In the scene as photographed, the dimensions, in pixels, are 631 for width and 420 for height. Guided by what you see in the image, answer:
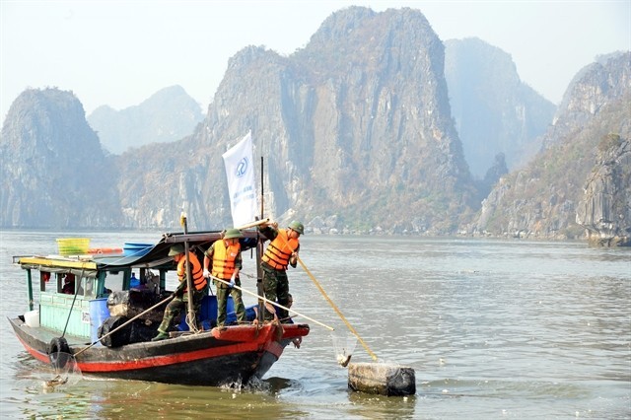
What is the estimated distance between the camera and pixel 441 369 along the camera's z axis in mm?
21453

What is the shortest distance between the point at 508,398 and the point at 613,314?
16.4 meters

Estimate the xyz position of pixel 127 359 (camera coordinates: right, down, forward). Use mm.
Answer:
(-3488, 2774, 18375)

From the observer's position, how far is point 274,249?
60.6 ft

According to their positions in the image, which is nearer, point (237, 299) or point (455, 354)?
point (237, 299)

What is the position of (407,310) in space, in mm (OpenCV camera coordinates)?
(3188, 3461, 34219)

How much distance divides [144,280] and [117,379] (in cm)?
245

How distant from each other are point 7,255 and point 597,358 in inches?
2254

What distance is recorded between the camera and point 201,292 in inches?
720

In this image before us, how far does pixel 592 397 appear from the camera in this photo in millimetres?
18516

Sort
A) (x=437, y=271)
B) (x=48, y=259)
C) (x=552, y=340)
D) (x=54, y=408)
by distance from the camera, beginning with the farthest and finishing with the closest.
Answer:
(x=437, y=271)
(x=552, y=340)
(x=48, y=259)
(x=54, y=408)

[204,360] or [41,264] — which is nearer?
[204,360]

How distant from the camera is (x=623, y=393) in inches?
737

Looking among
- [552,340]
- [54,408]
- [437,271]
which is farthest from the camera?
[437,271]

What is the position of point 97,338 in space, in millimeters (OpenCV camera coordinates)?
(-4245, 2501, 19234)

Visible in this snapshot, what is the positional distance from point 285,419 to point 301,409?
2.59ft

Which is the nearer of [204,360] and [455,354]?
[204,360]

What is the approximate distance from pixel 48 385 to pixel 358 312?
15.8 metres

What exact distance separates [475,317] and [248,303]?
744cm

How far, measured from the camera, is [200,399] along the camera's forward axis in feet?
57.6

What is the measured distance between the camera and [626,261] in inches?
3086

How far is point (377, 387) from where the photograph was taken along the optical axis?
18078 millimetres

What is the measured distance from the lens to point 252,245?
779 inches
